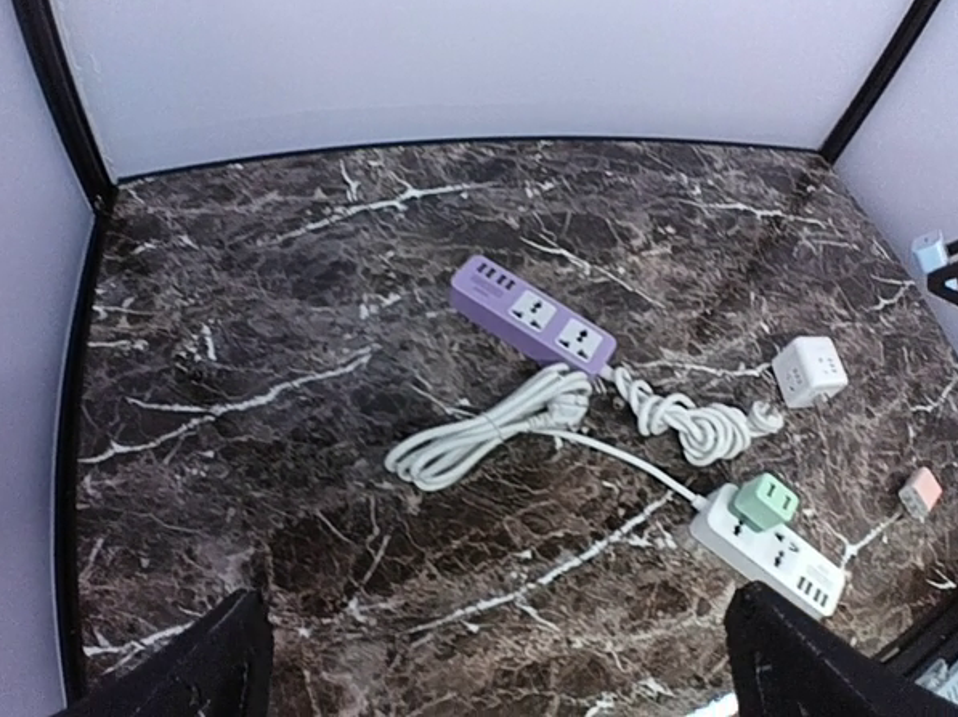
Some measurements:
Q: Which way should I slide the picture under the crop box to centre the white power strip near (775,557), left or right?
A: left
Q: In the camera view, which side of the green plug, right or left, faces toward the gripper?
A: left
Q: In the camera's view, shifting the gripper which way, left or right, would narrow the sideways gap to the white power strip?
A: right
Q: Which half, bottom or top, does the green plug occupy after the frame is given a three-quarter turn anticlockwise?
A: bottom
